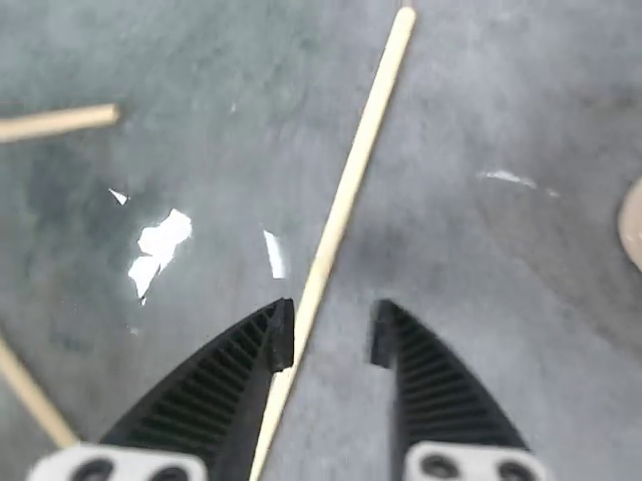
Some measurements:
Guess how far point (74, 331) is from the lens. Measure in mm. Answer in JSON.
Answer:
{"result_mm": 160}
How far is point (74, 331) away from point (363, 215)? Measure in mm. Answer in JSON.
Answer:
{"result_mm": 109}
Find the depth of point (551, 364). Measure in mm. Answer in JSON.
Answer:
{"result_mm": 157}
